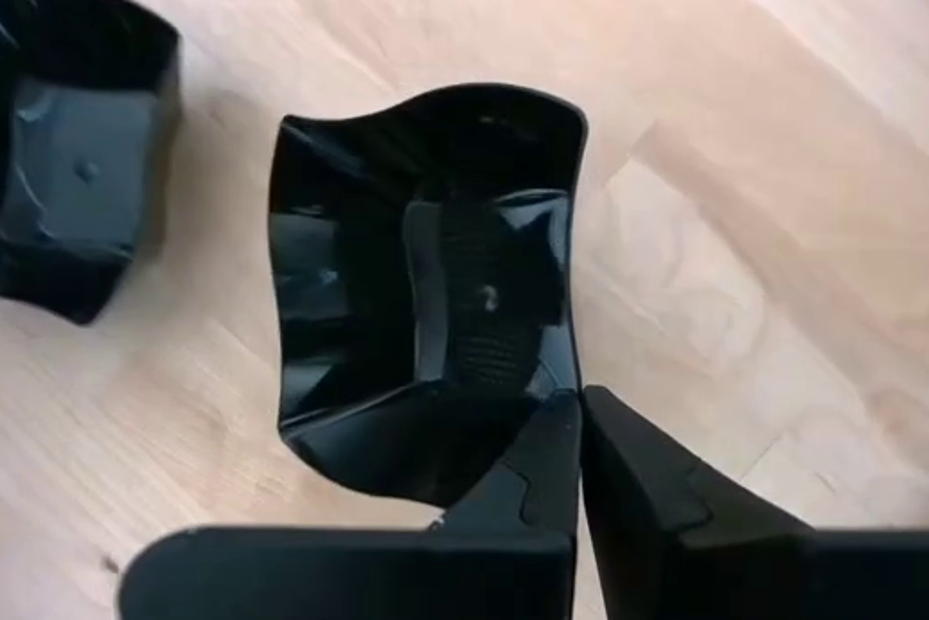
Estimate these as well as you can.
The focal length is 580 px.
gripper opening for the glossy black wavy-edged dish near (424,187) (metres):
0.069
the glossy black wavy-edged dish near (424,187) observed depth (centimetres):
13.1
